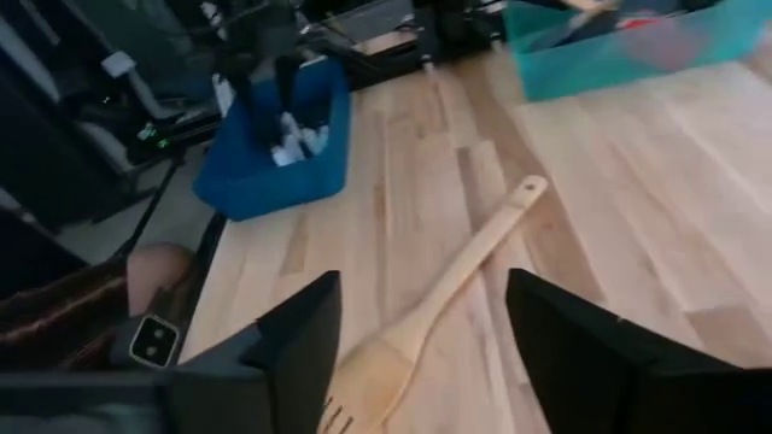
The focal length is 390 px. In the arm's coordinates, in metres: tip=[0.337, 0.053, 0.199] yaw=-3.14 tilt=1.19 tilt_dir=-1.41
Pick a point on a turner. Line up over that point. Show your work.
Turner: at (436, 295)
Going straight down, the gripper lands: below the image
Error right in the image ≈ -0.047 m
Error up in the image ≈ 0.130 m
Image right, in the arm's axes = (cos(yaw), sin(yaw)) = (cos(-3.14), sin(-3.14)) = (-1.000, -0.002)
Image up, in the arm's axes = (-sin(yaw), cos(yaw)) = (0.002, -1.000)
Move = error right * image right + error up * image up = -0.047 * (-1.000, -0.002) + 0.130 * (0.002, -1.000) = (0.047, -0.130) m
Target = tip + move = (0.337, 0.053) + (0.047, -0.130) = (0.384, -0.077) m
Distance to move = sqrt(0.047^2 + (-0.130)^2) = 0.138 m
Lined up already (within 0.02 m)? 0.138 >= 0.02, so no
